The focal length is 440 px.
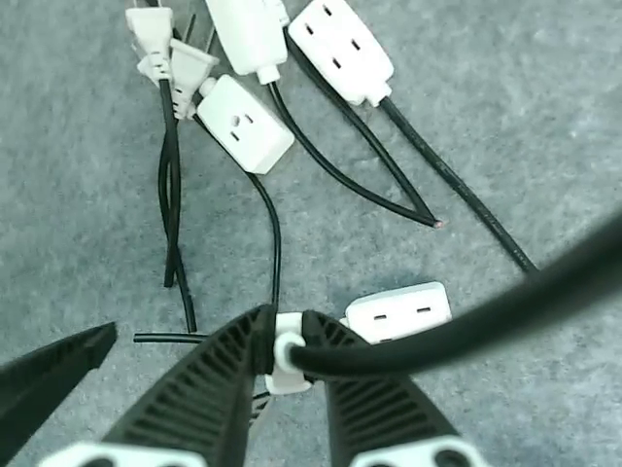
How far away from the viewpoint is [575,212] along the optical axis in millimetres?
199

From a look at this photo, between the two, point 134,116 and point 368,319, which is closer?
point 368,319

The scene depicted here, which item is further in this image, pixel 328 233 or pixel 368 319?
pixel 328 233

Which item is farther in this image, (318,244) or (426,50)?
(318,244)

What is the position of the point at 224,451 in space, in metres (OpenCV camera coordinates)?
(-0.017, 0.039, 0.078)

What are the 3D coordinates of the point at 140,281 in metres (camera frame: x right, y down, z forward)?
(-0.116, 0.030, 0.280)

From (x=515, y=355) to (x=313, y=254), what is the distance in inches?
4.44

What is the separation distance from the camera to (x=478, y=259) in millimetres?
214

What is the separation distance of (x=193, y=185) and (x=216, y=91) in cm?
5.8

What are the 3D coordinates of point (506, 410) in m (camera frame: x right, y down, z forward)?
(0.091, 0.087, 0.217)

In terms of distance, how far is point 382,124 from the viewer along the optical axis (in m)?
0.223

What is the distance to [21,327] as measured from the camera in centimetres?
31.9

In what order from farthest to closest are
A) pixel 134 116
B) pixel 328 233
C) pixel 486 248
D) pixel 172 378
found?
pixel 134 116 → pixel 328 233 → pixel 486 248 → pixel 172 378

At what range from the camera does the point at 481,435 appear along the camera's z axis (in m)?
0.222

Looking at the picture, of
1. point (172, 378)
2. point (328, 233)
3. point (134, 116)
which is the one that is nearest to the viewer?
point (172, 378)

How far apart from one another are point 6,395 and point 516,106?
231 millimetres

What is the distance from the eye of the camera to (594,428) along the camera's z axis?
0.673 ft

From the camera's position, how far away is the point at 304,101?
0.236m

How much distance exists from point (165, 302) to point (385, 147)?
0.542 ft

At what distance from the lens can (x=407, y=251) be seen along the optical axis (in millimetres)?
225

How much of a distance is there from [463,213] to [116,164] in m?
0.211

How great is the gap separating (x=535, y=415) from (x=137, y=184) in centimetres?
25.6

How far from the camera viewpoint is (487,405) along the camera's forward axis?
21.9 cm
